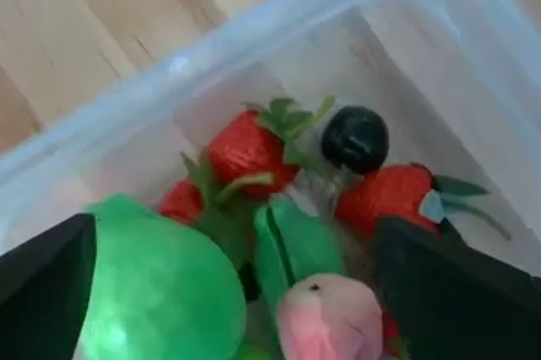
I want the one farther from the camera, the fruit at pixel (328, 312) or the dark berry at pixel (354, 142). dark berry
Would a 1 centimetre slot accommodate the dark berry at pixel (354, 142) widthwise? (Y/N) N.
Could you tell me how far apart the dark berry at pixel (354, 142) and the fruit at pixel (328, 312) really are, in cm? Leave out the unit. 6.2
